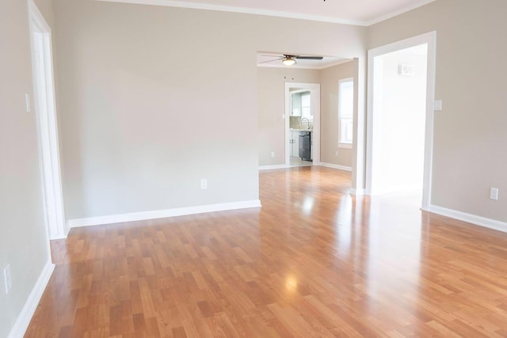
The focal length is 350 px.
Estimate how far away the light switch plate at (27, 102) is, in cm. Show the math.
Endpoints: (27, 93), (28, 112)
Real size ≈ 13.8 cm
Apparent size = √((28 − 27)² + (112 − 93)²) = 19 px
Distance = focal length × real size ÷ apparent size = 350 × 13.8 ÷ 19 = 254.2 cm
